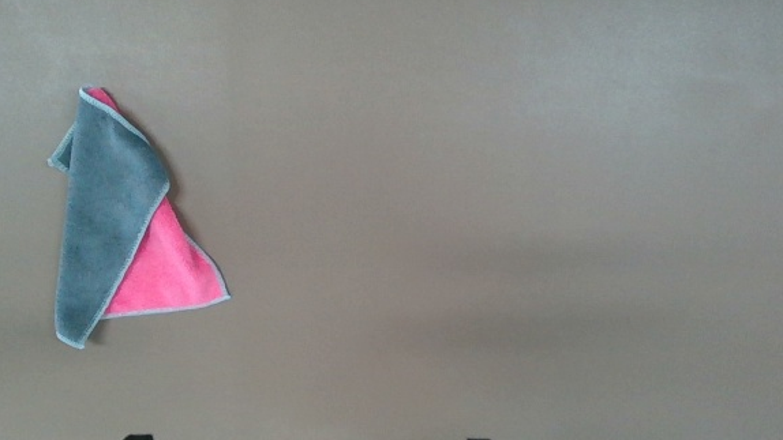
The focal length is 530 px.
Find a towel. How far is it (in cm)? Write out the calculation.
Position in the image: (130, 262)
Endpoints: (76, 114), (142, 313)
Apparent span = sqrt((142 - 76)**2 + (313 - 114)**2) = 210 px
Real span ~ 21.3 cm
Depth = focal length * real span / apparent span = 530 * 21.3 / 210 = 53.8 cm
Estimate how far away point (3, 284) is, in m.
0.56
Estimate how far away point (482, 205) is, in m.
0.56
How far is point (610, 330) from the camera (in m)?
0.61
